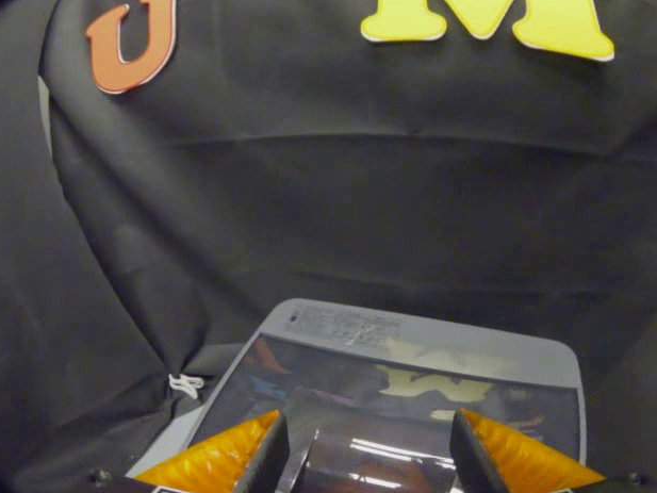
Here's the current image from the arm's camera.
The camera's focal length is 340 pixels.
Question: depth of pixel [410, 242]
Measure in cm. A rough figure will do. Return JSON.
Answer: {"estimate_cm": 63}

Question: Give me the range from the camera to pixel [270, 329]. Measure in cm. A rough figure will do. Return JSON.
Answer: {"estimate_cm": 38}

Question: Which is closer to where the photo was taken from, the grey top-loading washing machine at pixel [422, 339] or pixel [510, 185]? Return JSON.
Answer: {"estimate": "grey top-loading washing machine at pixel [422, 339]"}

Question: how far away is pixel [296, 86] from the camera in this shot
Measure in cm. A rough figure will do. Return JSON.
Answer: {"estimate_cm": 50}

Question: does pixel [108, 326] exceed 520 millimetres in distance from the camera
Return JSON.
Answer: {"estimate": true}

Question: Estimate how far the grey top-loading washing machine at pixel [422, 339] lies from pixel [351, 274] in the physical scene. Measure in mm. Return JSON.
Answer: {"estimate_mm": 401}

